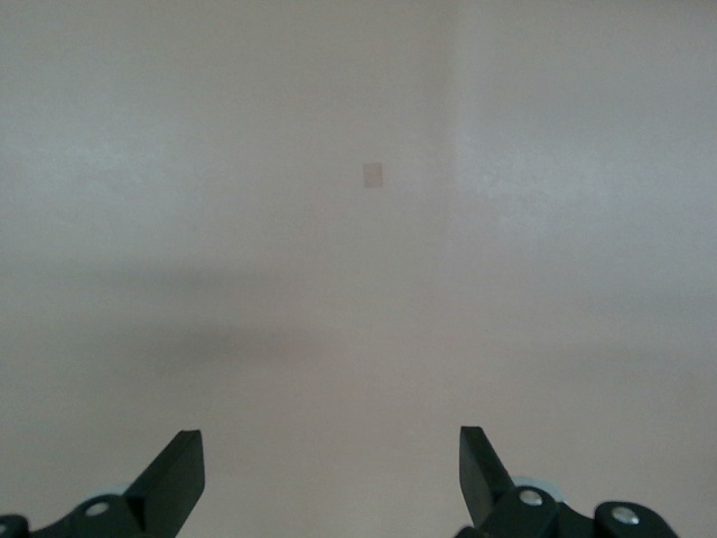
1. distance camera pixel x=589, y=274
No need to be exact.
56 centimetres
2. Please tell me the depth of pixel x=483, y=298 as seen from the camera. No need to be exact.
56 centimetres
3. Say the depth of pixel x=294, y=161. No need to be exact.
54 centimetres
